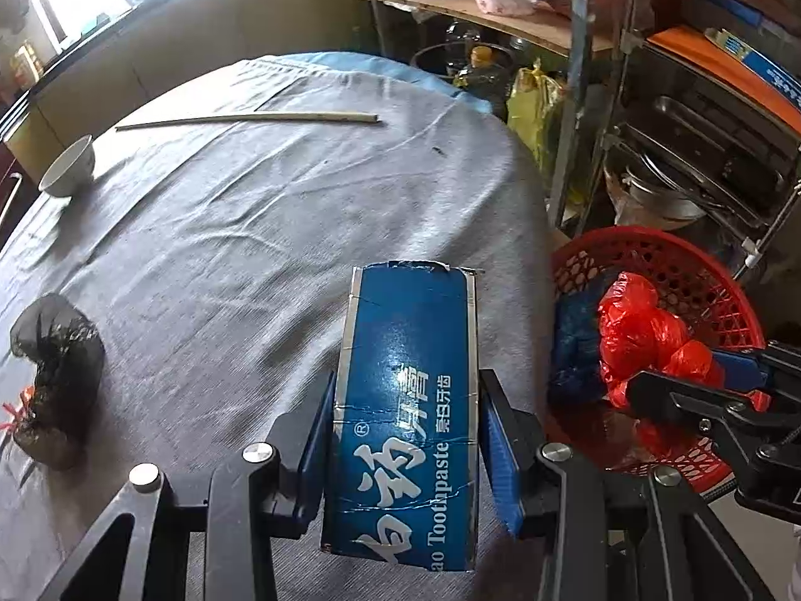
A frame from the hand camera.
**Question:** As seen in the photo, which lies farther from the camera: the blue toothpaste box or the grey cloth?
**Answer:** It would be the grey cloth.

**Question:** Teleop here, how wide is the blue toothpaste box so I can set the jaws? Round it.
**Answer:** It's about 4 centimetres across.

**Question:** Where along the depth axis is the metal shelf rack, counting from the camera? Round it.
**Answer:** Around 33 centimetres.

**Question:** So which is further, the basket or the long stick?
**Answer:** That would be the long stick.

